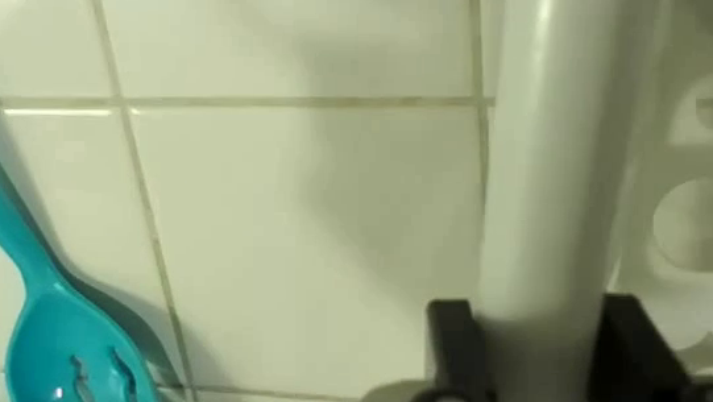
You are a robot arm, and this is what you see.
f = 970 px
* **viewer distance to the grout lines near (307, 102) (cm):** 28.8
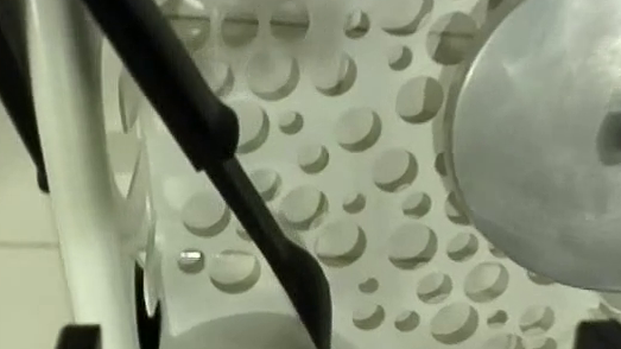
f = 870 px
* **viewer distance to the spot at pixel (257, 265) (cm):** 42.8
